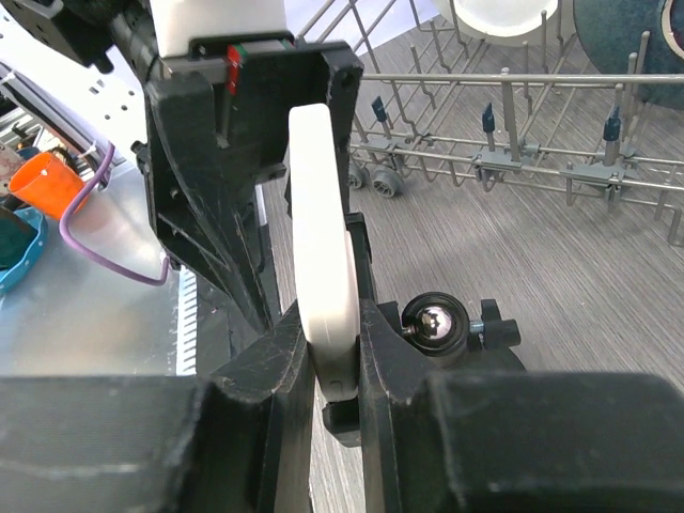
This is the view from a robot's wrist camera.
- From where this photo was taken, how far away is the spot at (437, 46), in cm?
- The camera is 46.2 cm from the spot at (437, 46).
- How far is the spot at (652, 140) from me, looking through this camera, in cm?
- 37.6 cm or so.
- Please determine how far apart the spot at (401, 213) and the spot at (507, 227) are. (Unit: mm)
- Straight line: 109 mm.
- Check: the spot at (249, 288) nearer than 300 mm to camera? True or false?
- true
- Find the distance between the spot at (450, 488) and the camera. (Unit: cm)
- 3.1 cm.
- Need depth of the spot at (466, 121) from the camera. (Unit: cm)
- Estimated at 48.2 cm.
